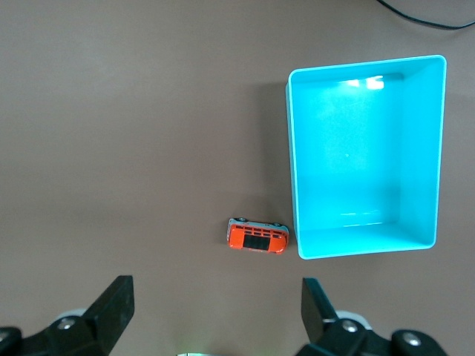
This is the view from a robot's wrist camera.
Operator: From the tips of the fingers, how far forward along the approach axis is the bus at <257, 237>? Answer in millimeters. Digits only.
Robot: 377
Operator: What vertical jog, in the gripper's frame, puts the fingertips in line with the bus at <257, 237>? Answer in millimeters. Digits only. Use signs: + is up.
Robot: -97
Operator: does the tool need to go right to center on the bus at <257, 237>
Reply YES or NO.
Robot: YES
